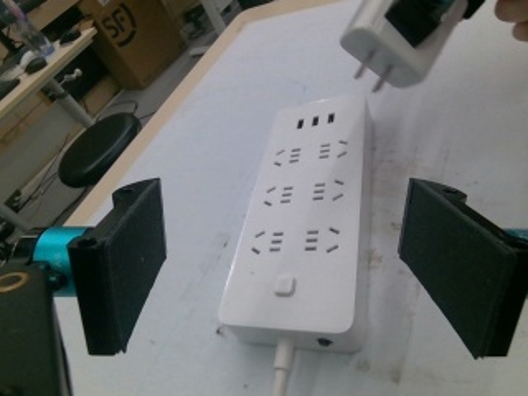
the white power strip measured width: 8.7 cm
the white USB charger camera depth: 17.6 cm
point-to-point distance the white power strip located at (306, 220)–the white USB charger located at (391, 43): 12.1 cm
